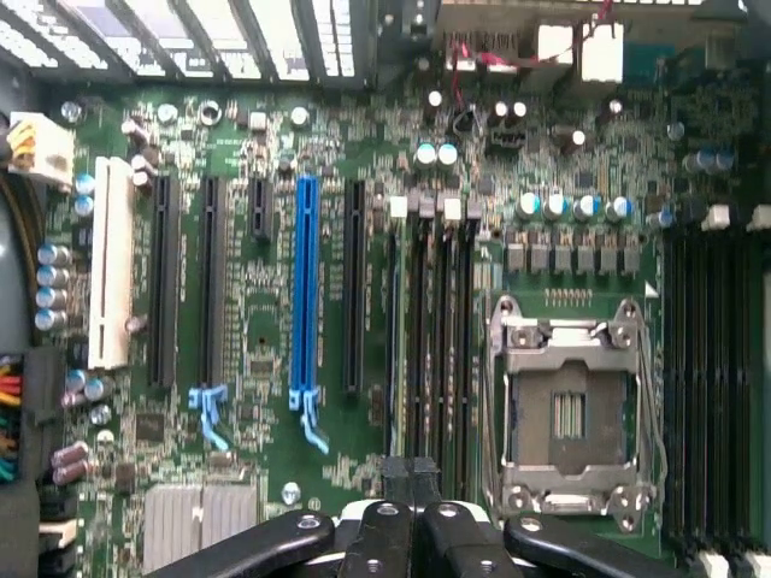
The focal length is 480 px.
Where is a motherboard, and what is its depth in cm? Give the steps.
Pixel: (319, 285)
Opposite edges: (46, 331), (666, 309)
Apparent size = sqrt((666 - 46)^2 + (331 - 309)^2) = 620 px
Real size: about 27.7 cm
Depth = focal length * real size / apparent size = 480 * 27.7 / 620 = 21.4 cm
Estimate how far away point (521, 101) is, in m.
0.216
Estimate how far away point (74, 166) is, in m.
0.209
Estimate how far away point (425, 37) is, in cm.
19.4
